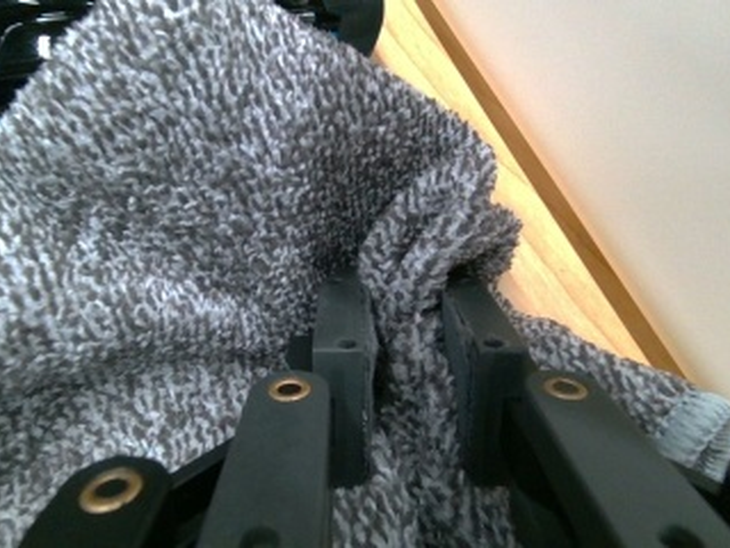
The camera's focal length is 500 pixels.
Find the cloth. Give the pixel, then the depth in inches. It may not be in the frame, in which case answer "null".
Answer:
(160, 229), 3.0 inches
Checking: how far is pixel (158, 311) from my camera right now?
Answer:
roughly 3.0 inches
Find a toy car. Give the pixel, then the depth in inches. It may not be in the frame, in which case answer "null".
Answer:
null
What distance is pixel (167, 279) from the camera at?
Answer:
roughly 3.1 inches
